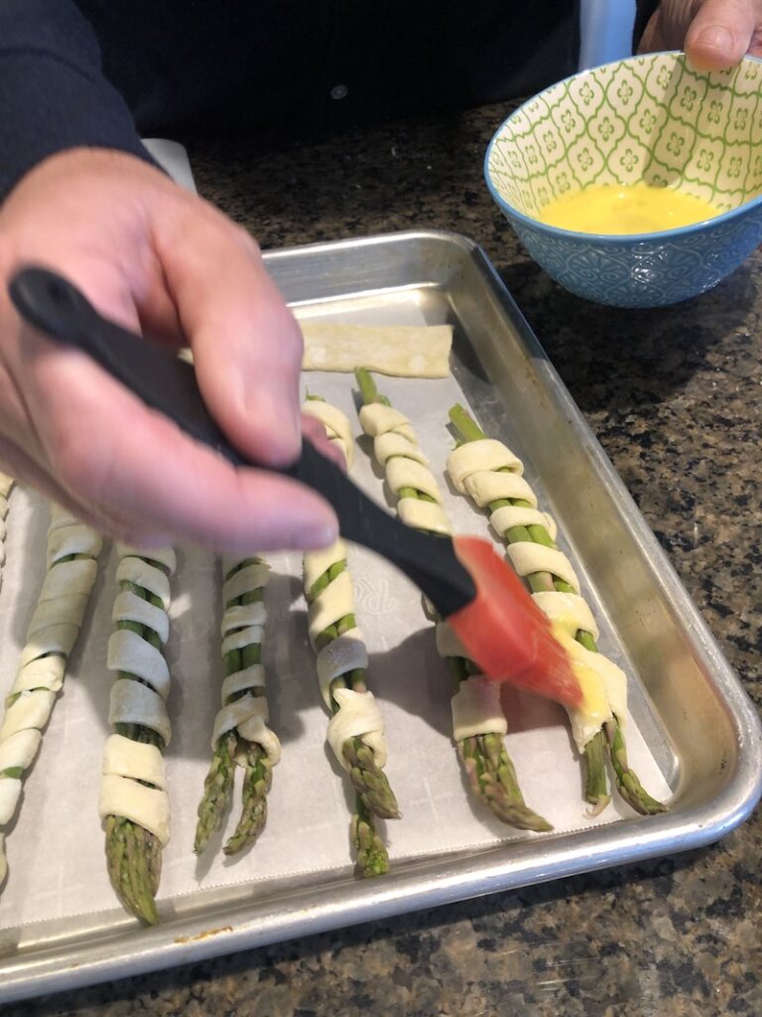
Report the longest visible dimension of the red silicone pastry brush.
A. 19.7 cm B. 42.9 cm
A
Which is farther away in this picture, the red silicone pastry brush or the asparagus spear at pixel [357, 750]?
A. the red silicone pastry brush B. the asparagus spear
B
